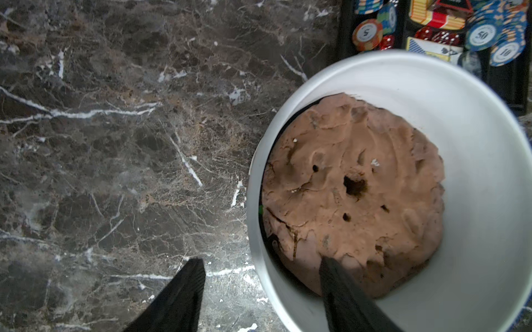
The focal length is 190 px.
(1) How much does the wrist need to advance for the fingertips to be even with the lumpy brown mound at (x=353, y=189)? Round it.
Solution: Still 3 inches.
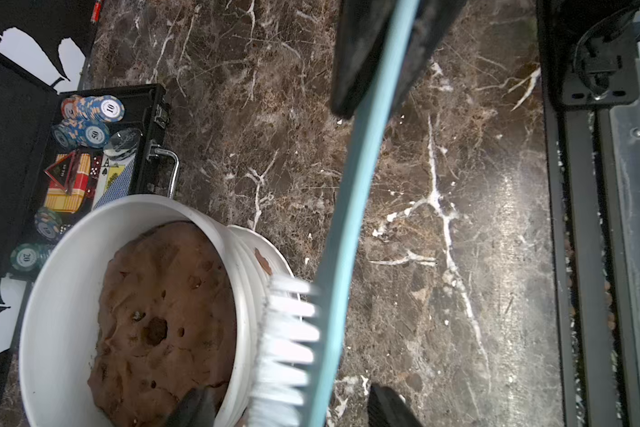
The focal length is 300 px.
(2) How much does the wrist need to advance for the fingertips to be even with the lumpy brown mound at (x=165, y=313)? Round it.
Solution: Still 6 inches.
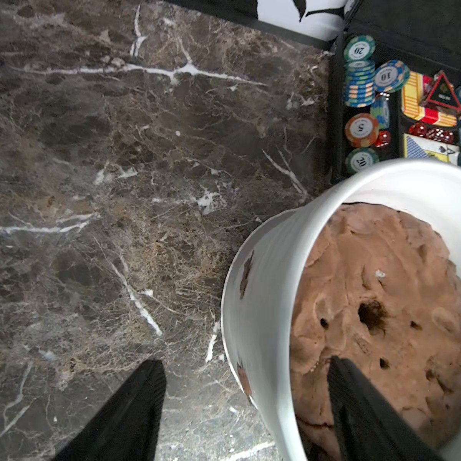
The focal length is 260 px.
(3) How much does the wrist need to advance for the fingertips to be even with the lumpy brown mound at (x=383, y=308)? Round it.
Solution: Still 3 inches.
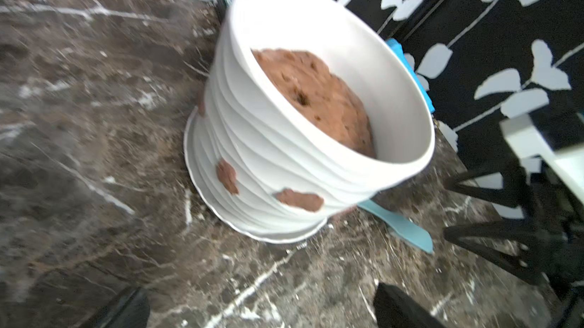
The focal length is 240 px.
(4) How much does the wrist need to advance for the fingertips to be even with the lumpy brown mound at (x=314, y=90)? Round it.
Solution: Still 8 inches.
